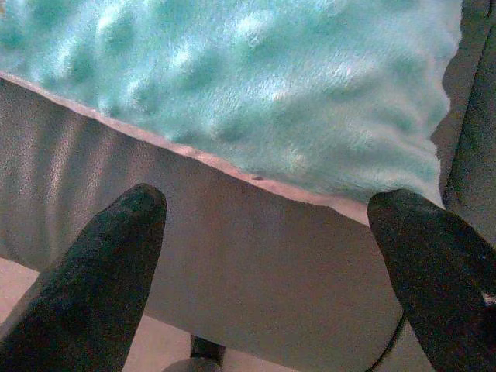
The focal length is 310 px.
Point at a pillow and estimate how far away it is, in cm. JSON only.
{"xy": [256, 86], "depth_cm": 8.3}
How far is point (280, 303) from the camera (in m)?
0.163
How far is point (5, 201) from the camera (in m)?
0.172
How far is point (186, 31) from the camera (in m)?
0.086
